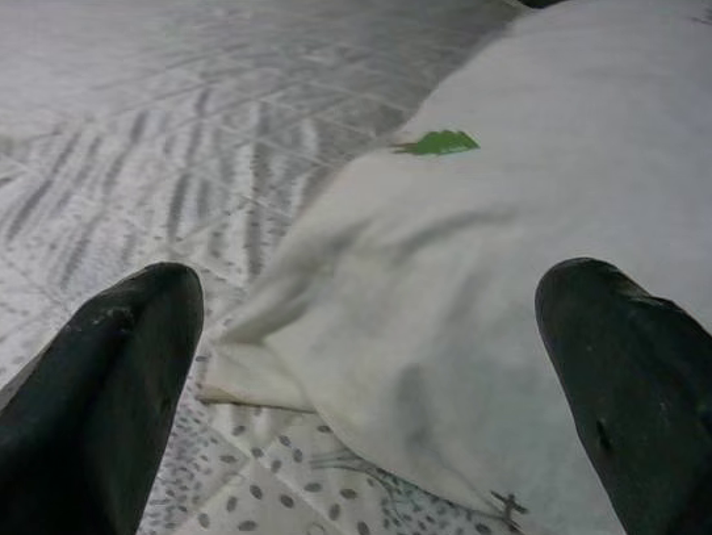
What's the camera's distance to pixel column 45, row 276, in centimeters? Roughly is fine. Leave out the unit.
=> 41
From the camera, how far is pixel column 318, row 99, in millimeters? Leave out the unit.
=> 710
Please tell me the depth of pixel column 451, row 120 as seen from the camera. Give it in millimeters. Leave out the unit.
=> 336
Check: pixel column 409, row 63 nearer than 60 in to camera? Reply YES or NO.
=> YES
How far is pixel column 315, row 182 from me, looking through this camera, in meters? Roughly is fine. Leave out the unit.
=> 0.54
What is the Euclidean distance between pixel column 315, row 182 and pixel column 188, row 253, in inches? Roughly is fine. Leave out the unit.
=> 6
